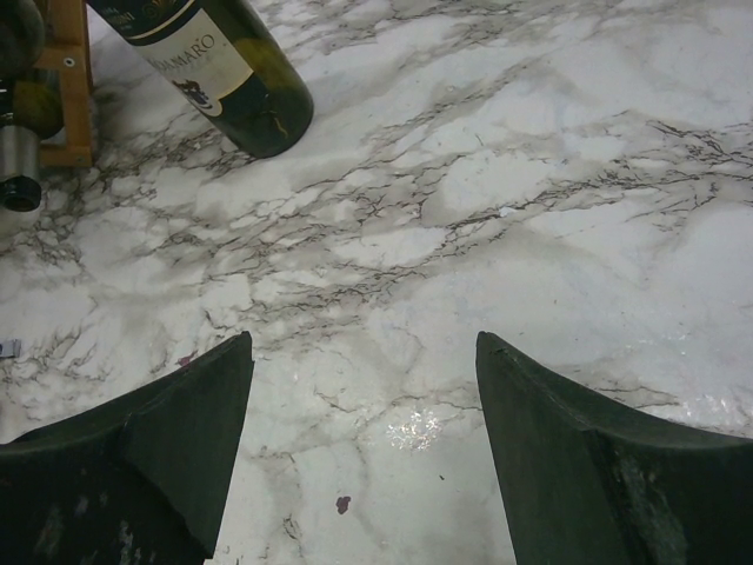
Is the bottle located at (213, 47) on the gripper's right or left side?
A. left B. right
A.
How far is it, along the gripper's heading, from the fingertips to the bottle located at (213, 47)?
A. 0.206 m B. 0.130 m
A.
